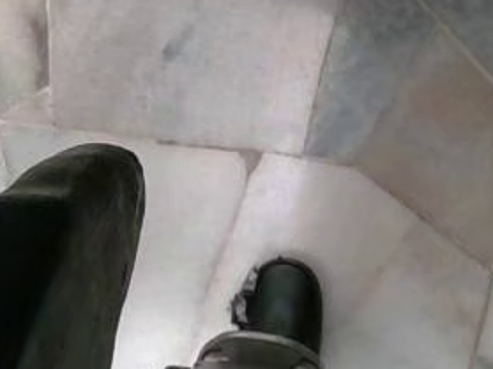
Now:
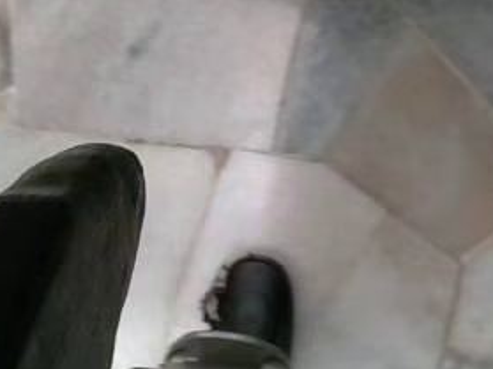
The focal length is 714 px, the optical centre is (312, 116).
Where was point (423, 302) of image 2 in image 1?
[452, 310]
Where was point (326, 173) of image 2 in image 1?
[356, 178]
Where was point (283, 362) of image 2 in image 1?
[315, 365]
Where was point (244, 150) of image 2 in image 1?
[275, 153]
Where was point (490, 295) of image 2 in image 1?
out of view
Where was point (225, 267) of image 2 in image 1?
[254, 269]
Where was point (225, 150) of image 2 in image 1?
[256, 153]
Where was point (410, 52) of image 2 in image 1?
[443, 57]
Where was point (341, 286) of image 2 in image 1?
[370, 292]
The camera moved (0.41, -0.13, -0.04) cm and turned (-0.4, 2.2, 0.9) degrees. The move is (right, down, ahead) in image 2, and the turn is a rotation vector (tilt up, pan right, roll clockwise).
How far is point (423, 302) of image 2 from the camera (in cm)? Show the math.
Match in image 1: (452, 310)
Lens distortion: small
Without the rotation = (452, 310) rotated by (0.4, -2.2, -0.9) degrees = (426, 301)
Disparity in x = 426 - 423 = 3 px, too small to triangulate
Depth ≈ 65.0 cm
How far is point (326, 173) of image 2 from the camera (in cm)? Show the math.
Match in image 1: (356, 178)
Lens distortion: small
Without the rotation = (356, 178) rotated by (0.4, -2.2, -0.9) degrees = (329, 172)
Disparity in x = 329 - 326 = 3 px, too small to triangulate
Depth ≈ 65.7 cm
